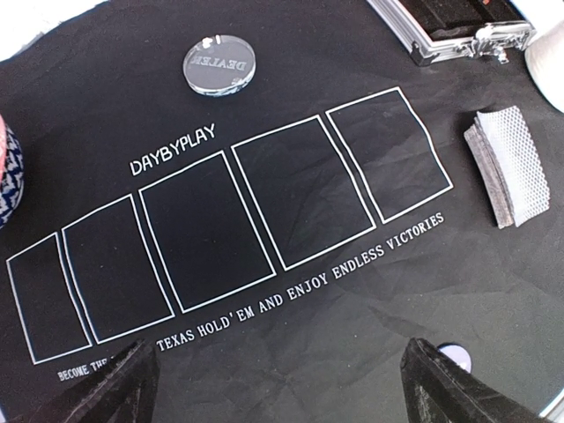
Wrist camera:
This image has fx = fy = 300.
[request] Let me know how far beyond the spot at pixel (279, 296) the spot at pixel (317, 25) sits along the viewing direction. Answer in inches. A rough figure will do. Write numbers in words.
[reply] Two inches
[request] Could you tell me how far apart the spot at pixel (517, 110) and the spot at pixel (279, 296) really are (inches)? A rough figure will do. Write numbers in words.
[reply] Ten inches
[request] depth from camera for the spot at pixel (494, 151)
Answer in inches. A rough figure will do. Write numbers in words.
[reply] Eight inches
[request] Estimate the camera's range to the spot at pixel (517, 110). Answer in inches. A rough figure will do. Write numbers in words.
[reply] Eight inches
[request] From the camera, how far is the spot at pixel (113, 352) (inches)? A rough figure will do. Write numbers in words.
[reply] Seven inches
